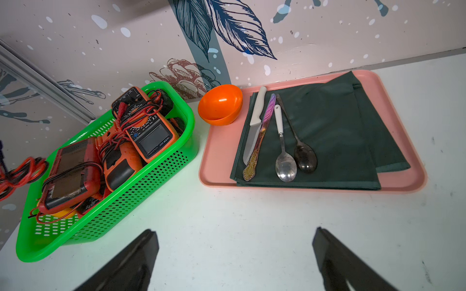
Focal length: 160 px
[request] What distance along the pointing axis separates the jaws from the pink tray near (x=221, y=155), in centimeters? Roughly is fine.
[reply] Something like 26 centimeters.
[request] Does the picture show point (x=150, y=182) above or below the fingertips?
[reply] Point (x=150, y=182) appears above the fingertips in the picture.
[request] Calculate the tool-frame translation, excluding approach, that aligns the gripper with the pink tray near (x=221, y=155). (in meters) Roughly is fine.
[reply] It's 0.03 meters left and 0.10 meters down in the gripper's frame.
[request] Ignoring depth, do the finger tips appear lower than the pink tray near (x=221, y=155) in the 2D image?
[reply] Yes.
